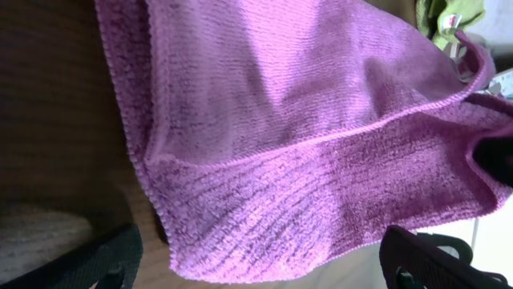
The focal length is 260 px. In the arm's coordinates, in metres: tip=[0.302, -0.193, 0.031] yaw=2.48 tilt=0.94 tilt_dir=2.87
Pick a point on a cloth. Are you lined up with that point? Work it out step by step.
Cloth: pixel (307, 121)
Going straight down, the gripper lands at: (203, 216)
Error right in the picture ≈ 0.063 m
Error up in the picture ≈ 0.040 m
Picture right, in the arm's axes = (cos(yaw), sin(yaw)) = (cos(2.48), sin(2.48)) = (-0.789, 0.614)
Picture up, in the arm's axes = (-sin(yaw), cos(yaw)) = (-0.614, -0.789)
Move = error right · picture right + error up · picture up = 0.063 · (-0.789, 0.614) + 0.040 · (-0.614, -0.789) = (-0.074, 0.007) m
New position = tip + move = (0.302, -0.193) + (-0.074, 0.007) = (0.228, -0.186) m
Length of the move = √((-0.074)² + 0.007²) = 0.074 m
Lined up (within 0.02 m)? 0.074 ≥ 0.02, so no
